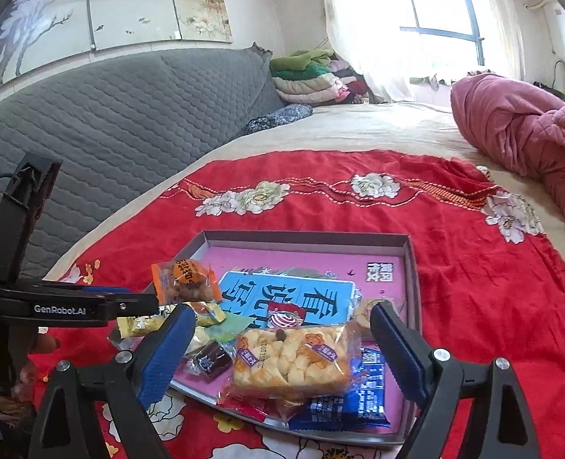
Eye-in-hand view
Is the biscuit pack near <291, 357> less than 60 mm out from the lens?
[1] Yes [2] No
2
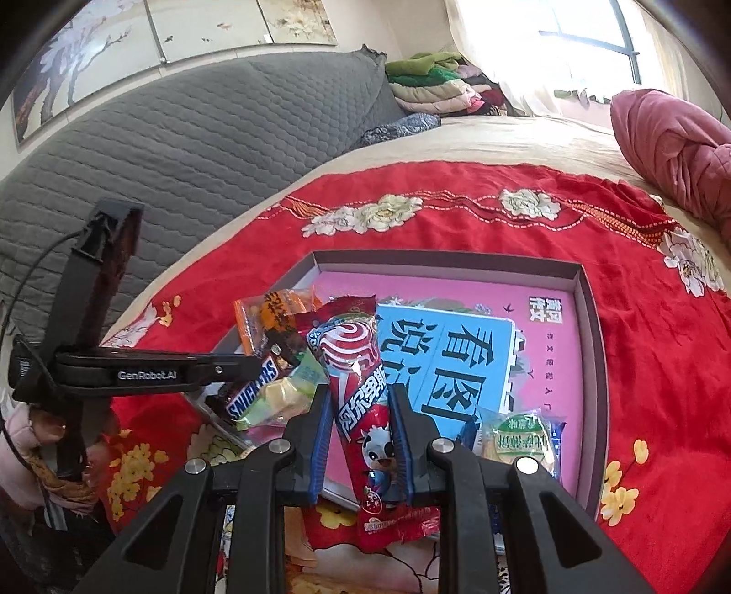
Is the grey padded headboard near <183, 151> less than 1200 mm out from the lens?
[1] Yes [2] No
1
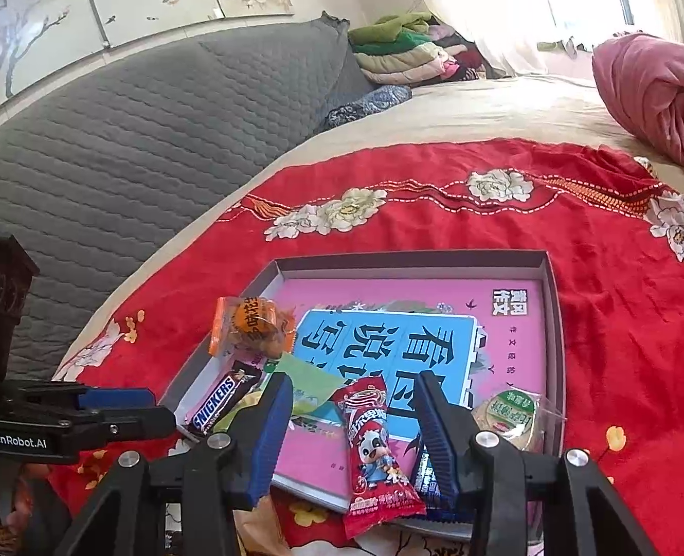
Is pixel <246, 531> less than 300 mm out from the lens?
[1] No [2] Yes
2
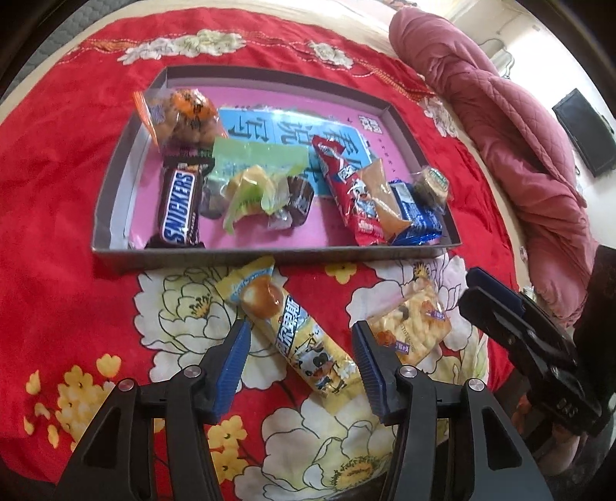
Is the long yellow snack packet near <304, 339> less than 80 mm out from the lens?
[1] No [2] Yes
1
